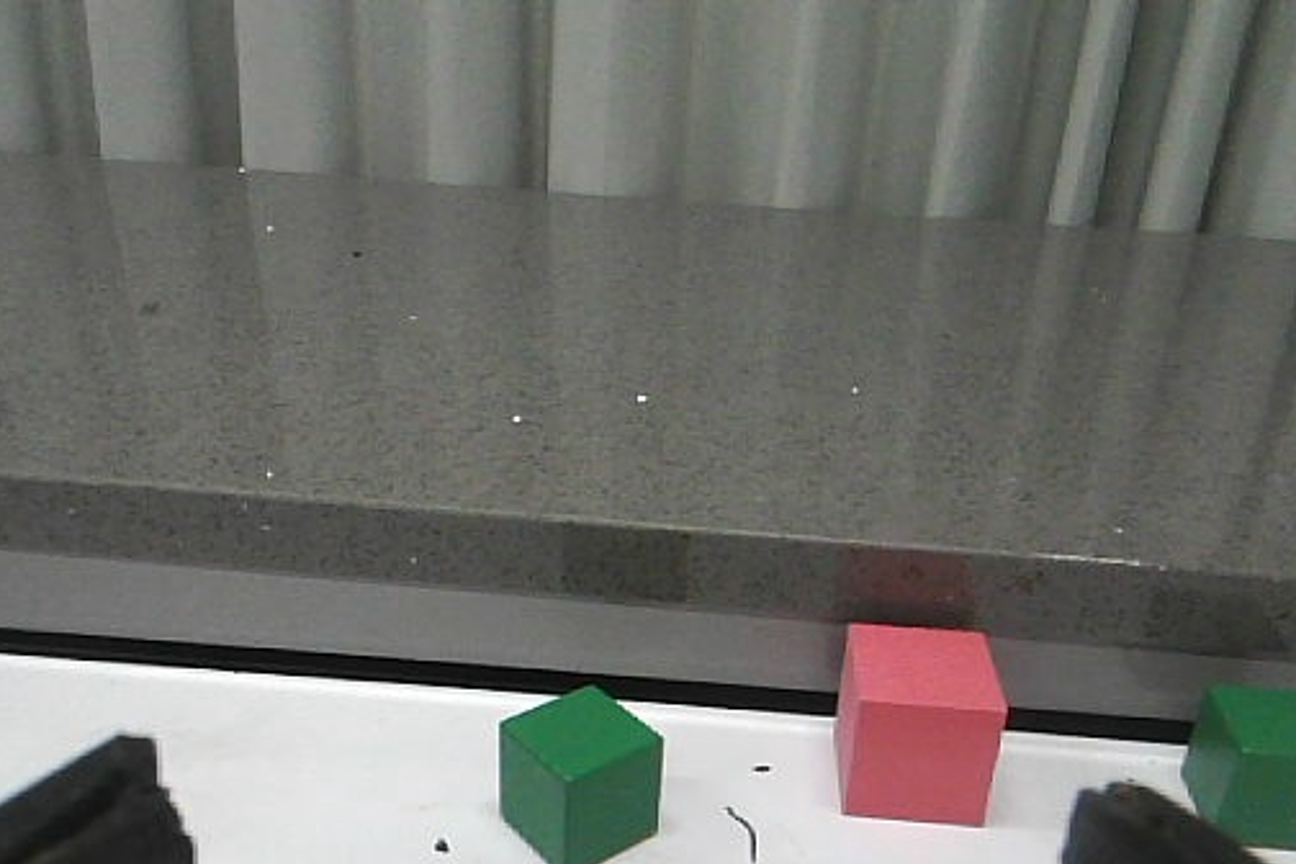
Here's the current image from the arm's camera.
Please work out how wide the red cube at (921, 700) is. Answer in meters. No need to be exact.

0.07 m.

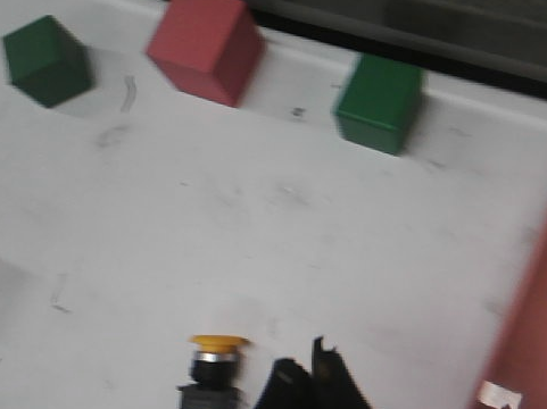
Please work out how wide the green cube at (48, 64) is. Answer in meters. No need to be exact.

0.07 m.

